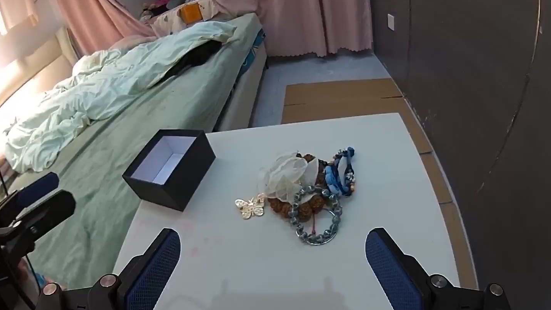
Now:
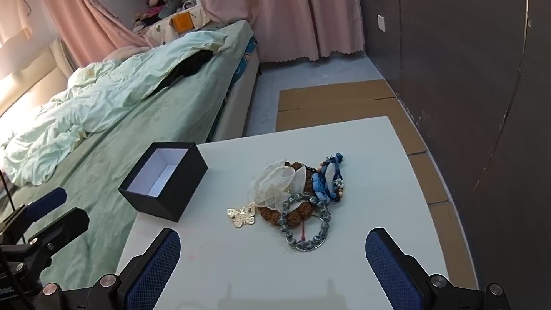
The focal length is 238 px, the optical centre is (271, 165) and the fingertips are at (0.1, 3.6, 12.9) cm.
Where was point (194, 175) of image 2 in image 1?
[201, 164]
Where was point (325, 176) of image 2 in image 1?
[338, 169]
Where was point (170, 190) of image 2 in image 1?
[176, 178]
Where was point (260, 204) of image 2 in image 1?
[270, 195]
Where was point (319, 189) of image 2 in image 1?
[332, 181]
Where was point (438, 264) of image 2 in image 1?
[448, 263]
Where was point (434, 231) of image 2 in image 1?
[445, 230]
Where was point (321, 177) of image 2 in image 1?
[334, 170]
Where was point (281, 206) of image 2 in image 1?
[293, 198]
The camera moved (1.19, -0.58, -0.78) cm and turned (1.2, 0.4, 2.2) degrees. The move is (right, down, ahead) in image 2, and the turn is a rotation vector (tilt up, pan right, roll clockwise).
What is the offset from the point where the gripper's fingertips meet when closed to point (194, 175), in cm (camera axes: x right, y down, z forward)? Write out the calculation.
Same point in image 1: (201, 164)
Lens distortion: small
Corrected for the turn = (201, 164) rotated by (-1.2, -0.4, -2.2) degrees = (199, 172)
Parallax in x = 199 - 194 = 5 px, too small to triangulate
Estimated depth ~ 36.4 cm
Right of the camera ~ -12.2 cm
Down from the camera ~ 1.5 cm
From the fingertips = (right, down, depth) - fingertips = (-12.2, 1.5, 36.4) - (0.1, 3.6, 12.9) = (-12.3, -2.1, 23.5) cm
If I closed now, would that point be between the fingertips? no
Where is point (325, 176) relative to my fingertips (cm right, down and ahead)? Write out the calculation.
Same point in image 1: (338, 169)
Lens distortion: too large to triangulate
Estimated depth ~ 30.0 cm
Right of the camera = (x - centre x) * depth / focal length = (325 - 271) * 30.0 / 238 = 6.8 cm
Down from the camera = (y - centre y) * depth / focal length = (176 - 165) * 30.0 / 238 = 1.4 cm
From the fingertips = (right, down, depth) - fingertips = (6.8, 1.4, 30.0) - (0.1, 3.6, 12.9) = (6.7, -2.2, 17.1) cm
If I closed now, would that point be between the fingertips? no
